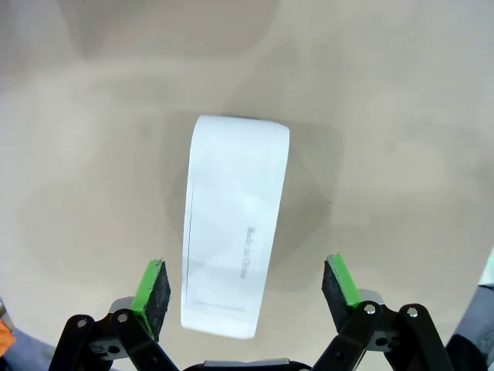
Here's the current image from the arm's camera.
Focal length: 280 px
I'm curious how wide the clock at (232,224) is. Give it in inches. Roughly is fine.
2
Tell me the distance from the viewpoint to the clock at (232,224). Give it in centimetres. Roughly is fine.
13
